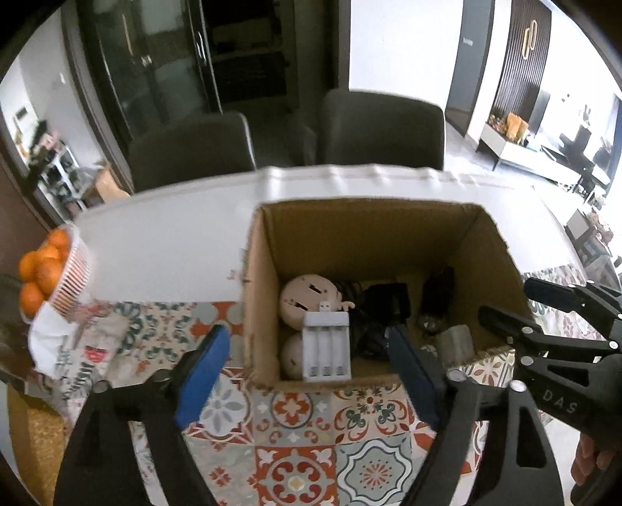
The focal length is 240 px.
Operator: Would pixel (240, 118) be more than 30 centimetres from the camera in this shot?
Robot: yes
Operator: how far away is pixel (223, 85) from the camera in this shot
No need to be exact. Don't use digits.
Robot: two hundred twenty-two centimetres
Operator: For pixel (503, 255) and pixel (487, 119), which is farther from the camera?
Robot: pixel (487, 119)
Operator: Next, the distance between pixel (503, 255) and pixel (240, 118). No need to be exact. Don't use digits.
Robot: fifty-four centimetres
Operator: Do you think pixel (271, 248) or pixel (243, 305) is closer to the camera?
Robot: pixel (243, 305)
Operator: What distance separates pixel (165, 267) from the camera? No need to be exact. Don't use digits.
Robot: thirty-six centimetres
